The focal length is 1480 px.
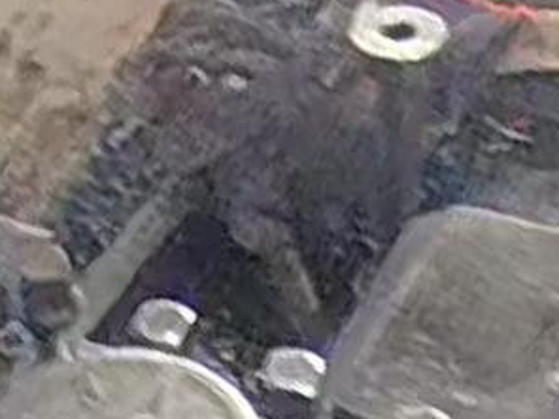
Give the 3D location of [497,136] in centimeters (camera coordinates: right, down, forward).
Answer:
(12.4, -4.1, 83.9)

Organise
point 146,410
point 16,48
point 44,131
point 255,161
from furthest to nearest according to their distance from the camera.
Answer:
point 16,48
point 44,131
point 255,161
point 146,410

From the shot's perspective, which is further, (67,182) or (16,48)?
(16,48)

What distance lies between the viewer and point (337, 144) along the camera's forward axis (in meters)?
0.816

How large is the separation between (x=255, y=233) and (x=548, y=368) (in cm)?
29.7

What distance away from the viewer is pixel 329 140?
0.816 meters

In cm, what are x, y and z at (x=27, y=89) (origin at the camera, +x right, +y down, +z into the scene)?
(-37.3, -17.8, 219.1)

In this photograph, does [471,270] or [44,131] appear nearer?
[471,270]

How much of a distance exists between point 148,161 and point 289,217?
94 millimetres

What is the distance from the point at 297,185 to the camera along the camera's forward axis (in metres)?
0.829

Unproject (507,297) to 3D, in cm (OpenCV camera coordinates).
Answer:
(9.2, 3.6, 60.2)

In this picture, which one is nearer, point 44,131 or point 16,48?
point 44,131

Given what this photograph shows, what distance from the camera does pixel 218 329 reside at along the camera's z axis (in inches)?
33.42

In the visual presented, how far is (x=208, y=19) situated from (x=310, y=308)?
183mm

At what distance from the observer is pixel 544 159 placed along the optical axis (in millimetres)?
843

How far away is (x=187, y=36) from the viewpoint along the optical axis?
0.895 m

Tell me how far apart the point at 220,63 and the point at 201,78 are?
0.017m

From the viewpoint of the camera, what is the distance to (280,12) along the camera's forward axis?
0.876 m

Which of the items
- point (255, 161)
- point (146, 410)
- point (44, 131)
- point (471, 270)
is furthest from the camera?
point (44, 131)

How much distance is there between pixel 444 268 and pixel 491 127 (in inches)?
9.40

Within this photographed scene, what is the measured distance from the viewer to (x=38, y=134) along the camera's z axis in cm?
212.1

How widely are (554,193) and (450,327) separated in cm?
26.7

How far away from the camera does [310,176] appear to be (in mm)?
824
